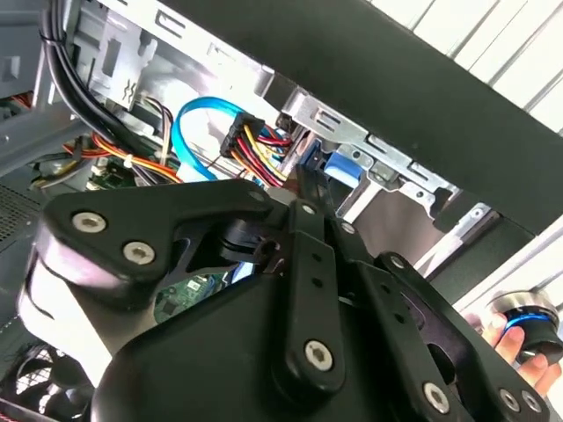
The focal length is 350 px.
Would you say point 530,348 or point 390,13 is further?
point 530,348

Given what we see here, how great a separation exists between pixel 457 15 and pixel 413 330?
10.67 inches

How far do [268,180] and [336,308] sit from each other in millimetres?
110

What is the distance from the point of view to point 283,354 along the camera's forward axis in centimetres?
6.3

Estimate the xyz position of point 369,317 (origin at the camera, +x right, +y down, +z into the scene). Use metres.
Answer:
(0.022, 0.027, 0.087)

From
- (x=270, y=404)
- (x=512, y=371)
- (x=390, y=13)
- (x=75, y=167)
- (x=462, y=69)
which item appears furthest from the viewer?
(x=75, y=167)

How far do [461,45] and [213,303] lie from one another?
0.956ft

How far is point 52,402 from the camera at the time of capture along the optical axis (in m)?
0.327

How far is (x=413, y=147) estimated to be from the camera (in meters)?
0.135

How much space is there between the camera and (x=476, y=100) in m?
0.124

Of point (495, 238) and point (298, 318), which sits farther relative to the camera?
point (495, 238)

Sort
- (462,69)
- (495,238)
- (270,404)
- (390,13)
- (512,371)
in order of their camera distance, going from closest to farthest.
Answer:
(270,404) < (512,371) < (462,69) < (495,238) < (390,13)

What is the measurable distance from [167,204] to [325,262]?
1.74 inches

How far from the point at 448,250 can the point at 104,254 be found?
0.482ft

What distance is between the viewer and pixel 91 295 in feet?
0.232

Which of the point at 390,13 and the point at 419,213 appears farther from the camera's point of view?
the point at 390,13

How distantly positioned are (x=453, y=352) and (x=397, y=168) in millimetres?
75

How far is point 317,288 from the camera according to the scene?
8.2cm

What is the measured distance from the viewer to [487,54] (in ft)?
0.890

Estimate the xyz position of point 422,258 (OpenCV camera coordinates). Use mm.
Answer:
(69, 24, 168)

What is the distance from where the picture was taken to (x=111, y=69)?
248mm

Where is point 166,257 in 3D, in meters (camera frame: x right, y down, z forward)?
(-0.025, 0.010, 0.075)

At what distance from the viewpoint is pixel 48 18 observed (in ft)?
0.524
